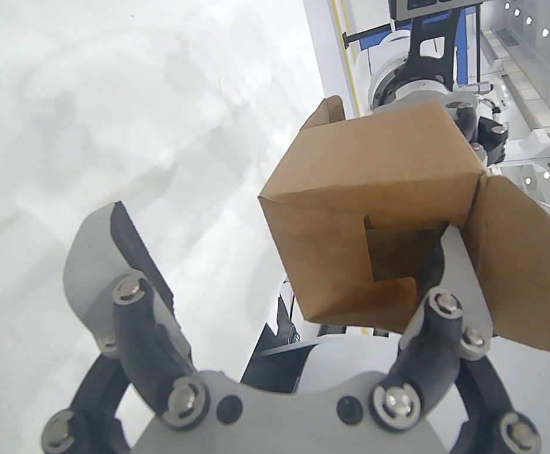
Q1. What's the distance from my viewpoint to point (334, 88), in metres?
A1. Around 2.468 m.

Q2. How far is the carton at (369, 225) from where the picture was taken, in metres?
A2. Close to 0.114 m.

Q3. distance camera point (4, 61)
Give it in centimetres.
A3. Approximately 16.0 cm.

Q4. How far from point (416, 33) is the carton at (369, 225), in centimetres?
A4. It's about 17.8 cm.

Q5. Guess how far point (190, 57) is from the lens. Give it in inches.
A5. The depth is 11.2 in.

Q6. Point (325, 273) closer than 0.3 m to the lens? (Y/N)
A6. Y

